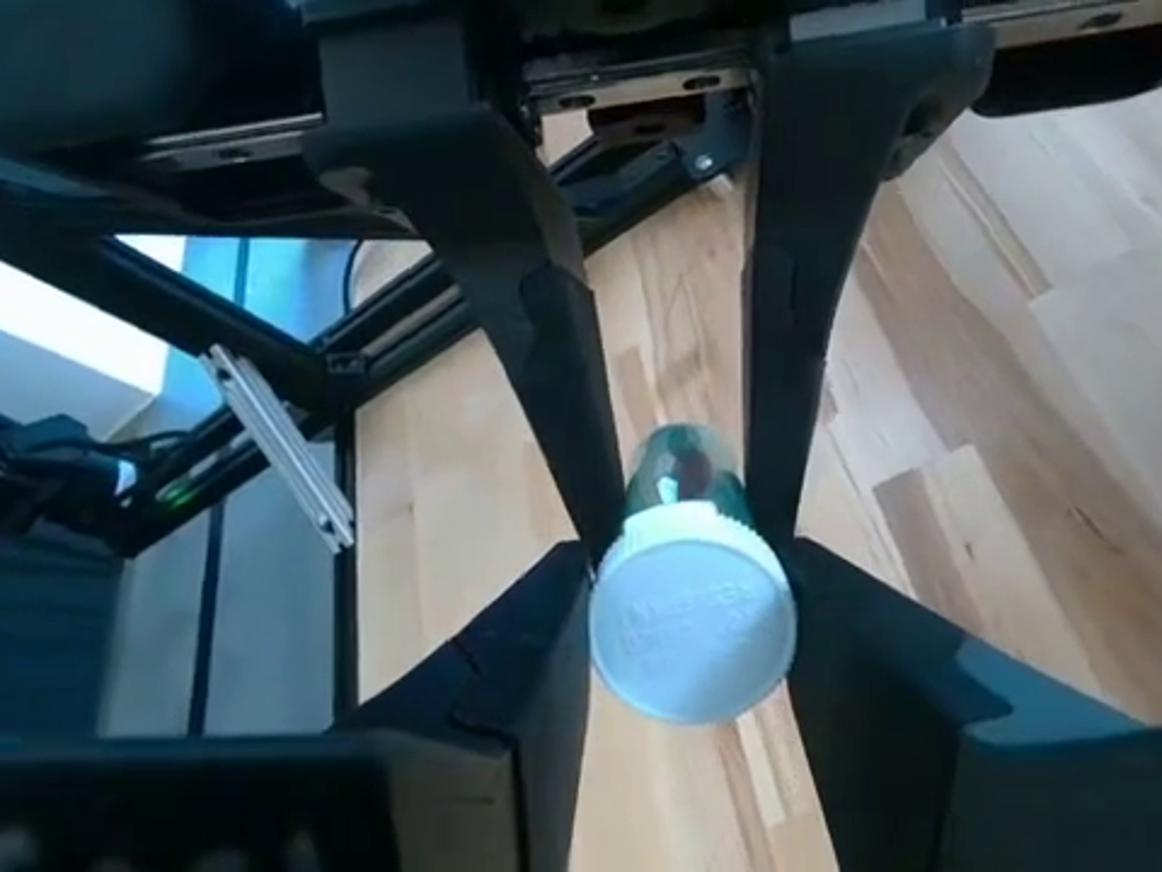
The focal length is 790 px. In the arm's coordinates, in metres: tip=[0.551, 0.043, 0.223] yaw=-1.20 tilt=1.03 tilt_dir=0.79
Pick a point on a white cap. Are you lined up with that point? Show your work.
White cap: pixel (693, 626)
Where the gripper would land if lowered straight down: (694, 569)
Offset right in the image ≈ 0.005 m
Offset up in the image ≈ -0.012 m
Image right, in the arm's axes = (cos(yaw), sin(yaw)) = (cos(-1.20), sin(-1.20)) = (0.362, -0.932)
Image up, in the arm's axes = (-sin(yaw), cos(yaw)) = (0.932, 0.362)
Move = offset right × image right + offset up × image up = 0.005 × (0.362, -0.932) + (-0.012) × (0.932, 0.362) = (-0.009, -0.009) m
Goal = tip + move = (0.551, 0.043) + (-0.009, -0.009) = (0.542, 0.034) m
Distance to move = √((-0.009)² + (-0.009)²) = 0.013 m
Lined up (within 0.02 m)? 0.013 < 0.02, so yes
